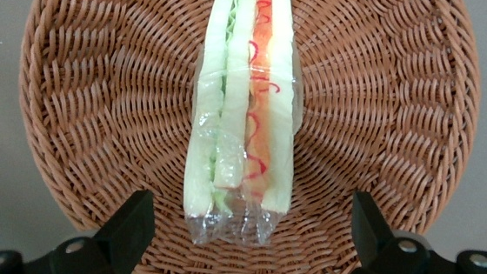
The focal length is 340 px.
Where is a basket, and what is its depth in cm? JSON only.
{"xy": [391, 49], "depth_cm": 24.9}
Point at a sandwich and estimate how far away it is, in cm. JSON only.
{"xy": [243, 110], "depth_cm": 16.6}
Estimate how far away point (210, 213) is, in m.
0.147
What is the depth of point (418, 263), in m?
0.096
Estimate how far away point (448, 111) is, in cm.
21.7
